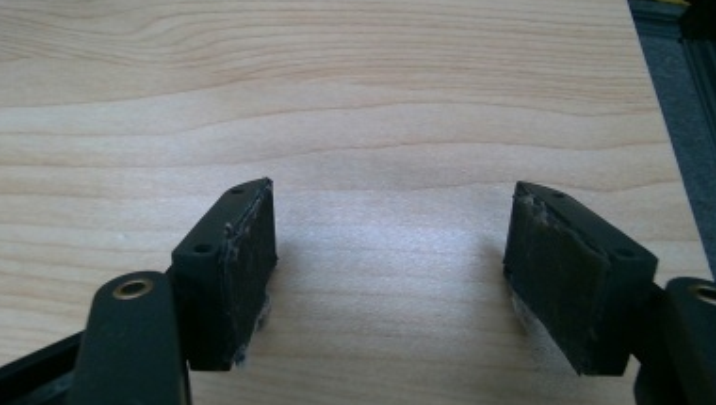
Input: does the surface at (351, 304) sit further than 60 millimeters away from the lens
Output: yes
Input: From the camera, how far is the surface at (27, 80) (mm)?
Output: Depth: 136 millimeters.
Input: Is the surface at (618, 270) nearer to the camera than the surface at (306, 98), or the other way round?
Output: Closer: the surface at (618, 270)
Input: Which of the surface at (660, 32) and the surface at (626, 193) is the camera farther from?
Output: My answer is the surface at (660, 32).
